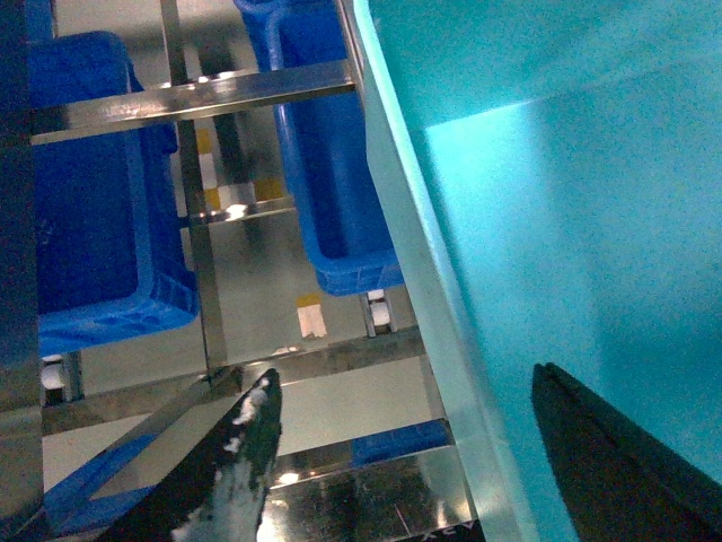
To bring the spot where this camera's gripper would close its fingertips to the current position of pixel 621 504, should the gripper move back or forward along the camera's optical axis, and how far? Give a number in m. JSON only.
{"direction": "back", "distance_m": 0.026}

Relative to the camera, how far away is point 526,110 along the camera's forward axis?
0.721 ft

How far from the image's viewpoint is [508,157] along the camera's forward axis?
0.700 feet

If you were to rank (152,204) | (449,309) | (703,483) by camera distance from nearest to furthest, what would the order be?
(703,483), (449,309), (152,204)

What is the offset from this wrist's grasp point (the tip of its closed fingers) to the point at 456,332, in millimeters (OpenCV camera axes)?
(11, -11, 1)

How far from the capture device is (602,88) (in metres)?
0.220

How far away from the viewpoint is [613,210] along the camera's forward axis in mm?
211

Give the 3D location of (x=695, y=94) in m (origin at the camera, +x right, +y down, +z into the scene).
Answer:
(0.158, -0.090, 0.218)

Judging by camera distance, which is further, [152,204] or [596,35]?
[152,204]

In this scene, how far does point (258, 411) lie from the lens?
82 mm

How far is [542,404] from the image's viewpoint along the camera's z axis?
9.8cm

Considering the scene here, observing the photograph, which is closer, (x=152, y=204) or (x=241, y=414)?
(x=241, y=414)

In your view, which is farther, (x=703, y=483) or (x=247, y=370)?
(x=247, y=370)

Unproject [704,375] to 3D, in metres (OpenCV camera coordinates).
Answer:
(0.153, 0.043, 0.205)

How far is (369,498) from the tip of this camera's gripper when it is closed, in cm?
12.5

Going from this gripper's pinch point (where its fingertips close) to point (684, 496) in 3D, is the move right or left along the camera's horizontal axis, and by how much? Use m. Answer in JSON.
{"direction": "right", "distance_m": 0.036}

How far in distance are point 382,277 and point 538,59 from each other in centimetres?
31.9

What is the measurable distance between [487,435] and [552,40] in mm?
163

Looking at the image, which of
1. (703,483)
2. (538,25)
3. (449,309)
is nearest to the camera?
(703,483)

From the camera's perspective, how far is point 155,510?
0.063 m

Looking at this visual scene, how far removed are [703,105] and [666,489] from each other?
224 millimetres

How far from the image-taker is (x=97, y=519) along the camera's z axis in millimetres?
218

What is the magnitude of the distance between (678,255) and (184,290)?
0.502 metres

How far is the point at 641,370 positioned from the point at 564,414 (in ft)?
0.477

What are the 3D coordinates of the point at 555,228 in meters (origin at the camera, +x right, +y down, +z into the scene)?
(0.087, -0.024, 0.210)

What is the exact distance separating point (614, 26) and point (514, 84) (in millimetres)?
42

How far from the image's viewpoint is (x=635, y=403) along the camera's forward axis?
0.662 ft
